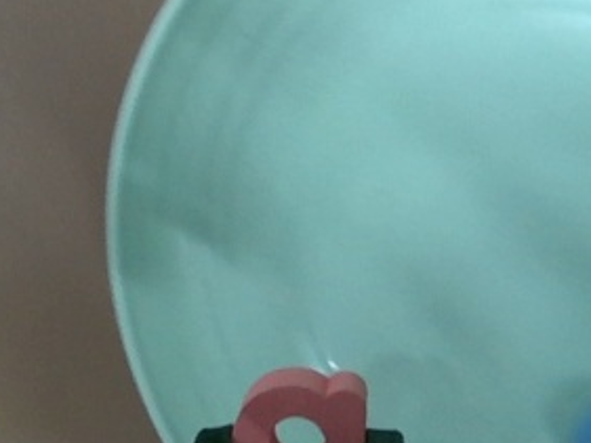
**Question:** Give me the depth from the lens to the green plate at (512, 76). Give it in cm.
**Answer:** 17.4 centimeters

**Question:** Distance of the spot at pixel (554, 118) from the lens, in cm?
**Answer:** 17.3 centimeters

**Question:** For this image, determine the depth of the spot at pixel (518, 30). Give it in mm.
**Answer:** 171 millimeters

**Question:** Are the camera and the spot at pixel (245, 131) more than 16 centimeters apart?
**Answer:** yes

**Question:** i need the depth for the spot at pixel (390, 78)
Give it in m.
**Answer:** 0.186 meters

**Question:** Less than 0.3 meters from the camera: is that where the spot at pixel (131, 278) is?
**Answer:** yes

